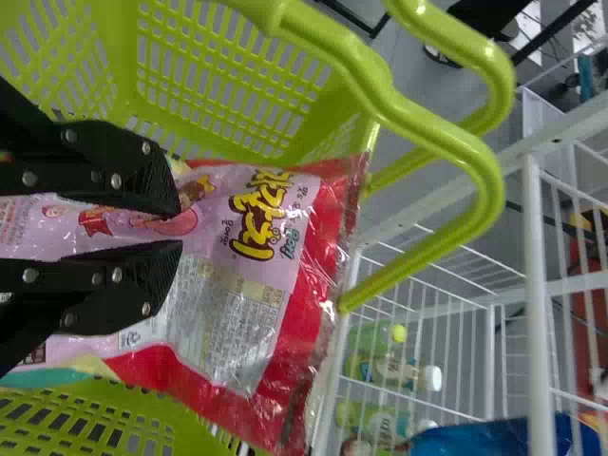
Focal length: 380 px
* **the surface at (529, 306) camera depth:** 24.8 centimeters.
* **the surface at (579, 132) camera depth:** 27.1 centimeters.
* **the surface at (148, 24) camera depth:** 30.0 centimeters.
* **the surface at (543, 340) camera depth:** 23.4 centimeters.
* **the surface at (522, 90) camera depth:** 206.4 centimeters.
